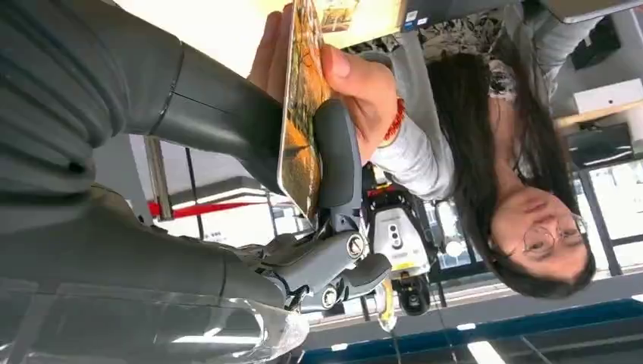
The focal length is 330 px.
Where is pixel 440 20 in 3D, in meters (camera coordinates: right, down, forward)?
(0.206, -0.285, 0.567)

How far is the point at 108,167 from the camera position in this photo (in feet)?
3.38

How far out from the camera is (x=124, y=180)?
1069 mm

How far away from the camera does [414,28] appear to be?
579mm

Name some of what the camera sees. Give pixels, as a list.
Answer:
- card [302, 114]

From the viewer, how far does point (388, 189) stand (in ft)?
6.43

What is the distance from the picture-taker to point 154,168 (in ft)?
4.57

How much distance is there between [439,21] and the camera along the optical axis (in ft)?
1.87

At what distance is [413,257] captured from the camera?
5.838 feet

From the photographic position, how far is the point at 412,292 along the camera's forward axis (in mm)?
1880

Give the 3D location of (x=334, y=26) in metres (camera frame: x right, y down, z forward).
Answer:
(0.020, -0.258, 0.532)
